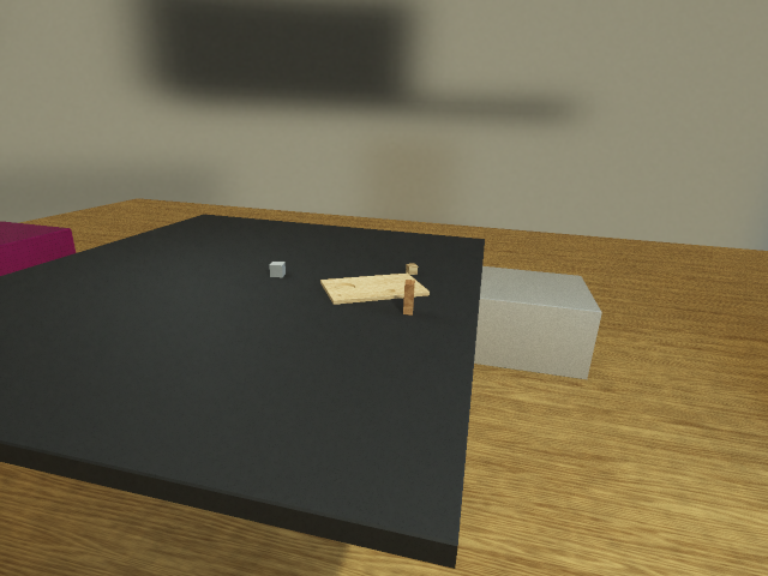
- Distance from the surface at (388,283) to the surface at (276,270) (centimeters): 24.5
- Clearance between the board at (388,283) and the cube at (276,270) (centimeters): 9.1
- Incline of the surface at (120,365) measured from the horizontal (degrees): 0
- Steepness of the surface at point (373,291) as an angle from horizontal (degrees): 1
